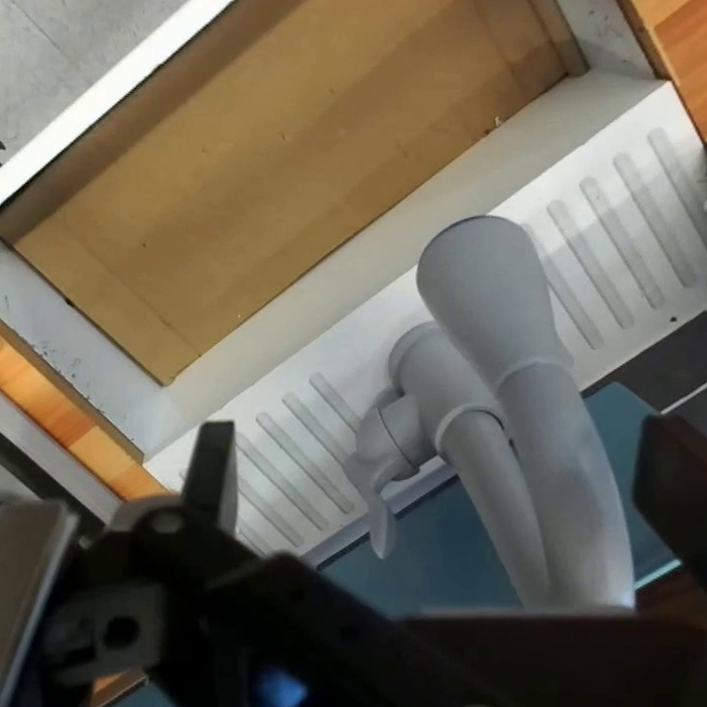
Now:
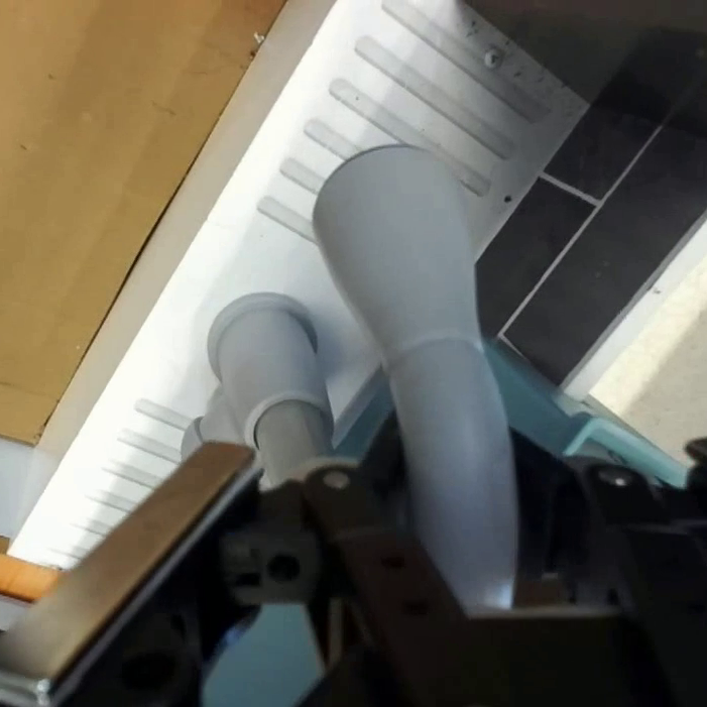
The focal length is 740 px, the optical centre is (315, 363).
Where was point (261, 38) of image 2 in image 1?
[499, 123]
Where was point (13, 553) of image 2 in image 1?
[147, 467]
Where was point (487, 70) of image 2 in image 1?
[702, 213]
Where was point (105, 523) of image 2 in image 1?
[238, 473]
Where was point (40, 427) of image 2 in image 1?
[175, 372]
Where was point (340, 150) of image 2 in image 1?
[566, 231]
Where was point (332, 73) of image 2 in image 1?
[588, 171]
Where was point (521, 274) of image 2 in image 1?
[676, 381]
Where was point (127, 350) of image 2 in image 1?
[327, 329]
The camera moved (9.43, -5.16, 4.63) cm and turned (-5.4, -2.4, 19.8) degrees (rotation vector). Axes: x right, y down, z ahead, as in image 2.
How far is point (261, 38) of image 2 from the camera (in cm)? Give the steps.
Same point in image 1: (499, 123)
Lens distortion: small
With the camera's turn undone = (499, 123) rotated by (5.4, 2.4, -19.8) degrees = (430, -15)
Parallax in x = 430 - 261 = 169 px
Pixels from centre = 430 - 315 = 115 px
Depth = (focal length * move right - pixels from centre * move ahead) / parallax = (740 * 9.43 - 115 * 4.63) / 169 = (6978.2 - 532.45) / 169 = 6445.75 / 169 = 38.1 cm
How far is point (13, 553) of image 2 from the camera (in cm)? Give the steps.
Same point in image 1: (147, 467)
Lens distortion: small
With the camera's turn undone = (147, 467) rotated by (5.4, 2.4, -19.8) degrees = (213, 442)
Parallax in x = 213 - 13 = 200 px
Pixels from centre = 213 - 315 = -102 px
Depth = (focal length * move right - pixels from centre * move ahead) / parallax = (740 * 9.43 - (-102) * 4.63) / 200 = (6978.2 - (-472.26)) / 200 = 7450.46 / 200 = 37.3 cm
